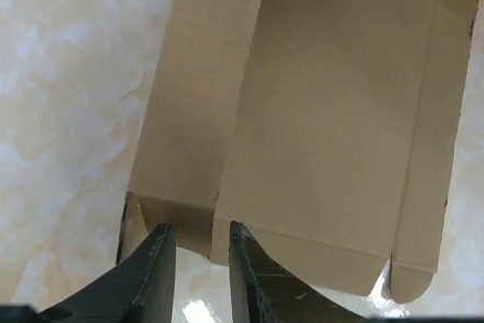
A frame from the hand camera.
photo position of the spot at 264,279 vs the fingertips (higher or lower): Lower
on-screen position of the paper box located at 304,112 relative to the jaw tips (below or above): Above
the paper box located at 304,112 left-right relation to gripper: Right
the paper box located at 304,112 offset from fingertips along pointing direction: 13.7 cm
